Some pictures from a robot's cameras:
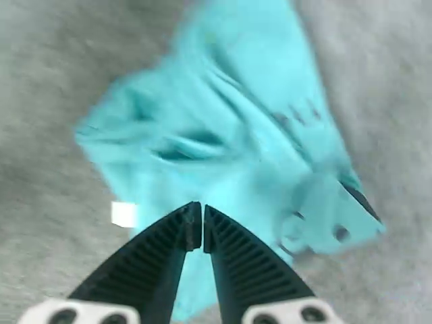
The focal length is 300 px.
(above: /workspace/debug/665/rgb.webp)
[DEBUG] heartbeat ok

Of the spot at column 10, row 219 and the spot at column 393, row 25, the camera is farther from the spot at column 10, row 219.
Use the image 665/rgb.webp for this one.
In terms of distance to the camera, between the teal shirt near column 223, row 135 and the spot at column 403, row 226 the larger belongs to the spot at column 403, row 226.
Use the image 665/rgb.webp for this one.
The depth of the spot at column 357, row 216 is 189 mm.
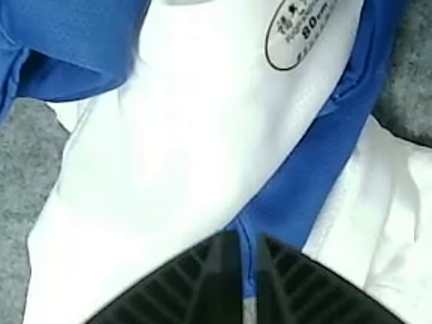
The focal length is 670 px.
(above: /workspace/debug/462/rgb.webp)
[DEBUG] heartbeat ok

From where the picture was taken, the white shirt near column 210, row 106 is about 172 mm away.
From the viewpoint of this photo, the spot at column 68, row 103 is 229 mm away.
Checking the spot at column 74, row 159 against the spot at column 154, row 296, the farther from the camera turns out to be the spot at column 74, row 159.
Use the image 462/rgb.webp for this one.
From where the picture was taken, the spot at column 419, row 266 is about 232 mm away.
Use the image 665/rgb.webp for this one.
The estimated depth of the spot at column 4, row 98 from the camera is 172 mm.
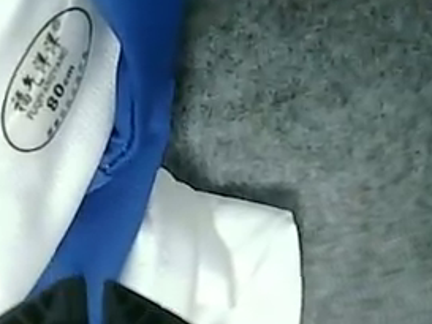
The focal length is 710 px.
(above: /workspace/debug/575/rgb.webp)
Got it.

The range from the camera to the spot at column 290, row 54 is 218 mm.
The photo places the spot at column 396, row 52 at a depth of 218 mm.
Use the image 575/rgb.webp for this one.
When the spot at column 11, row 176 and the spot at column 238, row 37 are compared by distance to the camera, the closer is the spot at column 11, row 176.
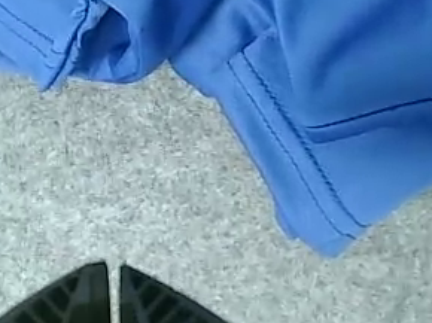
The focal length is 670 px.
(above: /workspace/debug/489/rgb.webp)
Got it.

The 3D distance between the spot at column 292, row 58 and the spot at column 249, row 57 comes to 40 mm.
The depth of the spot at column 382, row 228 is 247 mm.
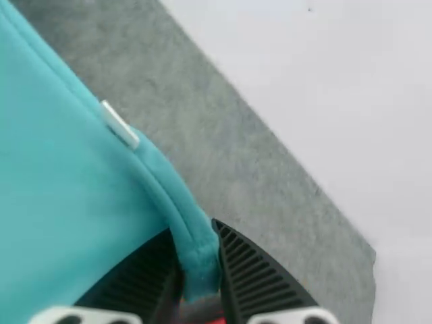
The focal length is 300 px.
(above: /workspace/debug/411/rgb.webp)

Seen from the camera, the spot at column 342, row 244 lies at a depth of 478 mm.
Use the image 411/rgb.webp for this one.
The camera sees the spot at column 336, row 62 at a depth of 344 mm.
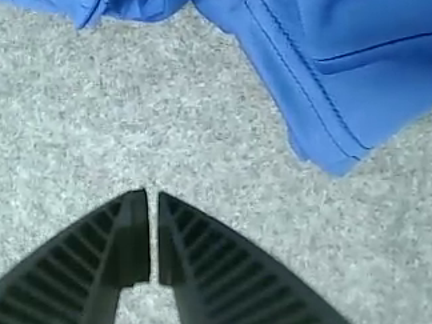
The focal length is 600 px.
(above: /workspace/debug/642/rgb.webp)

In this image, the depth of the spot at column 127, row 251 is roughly 121 mm.
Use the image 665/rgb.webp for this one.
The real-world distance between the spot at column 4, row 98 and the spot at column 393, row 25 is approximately 221 mm.
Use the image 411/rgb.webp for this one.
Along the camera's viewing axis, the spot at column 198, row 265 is 106 mm out.
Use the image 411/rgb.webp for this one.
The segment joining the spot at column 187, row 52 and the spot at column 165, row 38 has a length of 29 mm.
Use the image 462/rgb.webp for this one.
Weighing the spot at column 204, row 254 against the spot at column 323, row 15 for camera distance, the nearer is the spot at column 204, row 254.
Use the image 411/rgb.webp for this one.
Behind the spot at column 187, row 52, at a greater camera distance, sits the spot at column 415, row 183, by 101 mm.
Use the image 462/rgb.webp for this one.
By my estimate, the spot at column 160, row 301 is 111 mm from the camera.
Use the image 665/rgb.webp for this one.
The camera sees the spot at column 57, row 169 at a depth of 188 mm.
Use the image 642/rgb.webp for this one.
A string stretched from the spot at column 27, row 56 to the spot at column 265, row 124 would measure 120 mm.
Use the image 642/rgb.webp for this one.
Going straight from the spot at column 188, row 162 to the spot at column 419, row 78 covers 105 mm.
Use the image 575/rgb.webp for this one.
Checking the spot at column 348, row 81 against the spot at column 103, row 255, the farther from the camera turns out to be the spot at column 348, row 81.
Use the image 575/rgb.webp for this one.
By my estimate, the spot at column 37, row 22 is 142 mm from the camera.
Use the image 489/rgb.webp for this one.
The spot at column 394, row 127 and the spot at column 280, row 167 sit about 40 mm from each other.
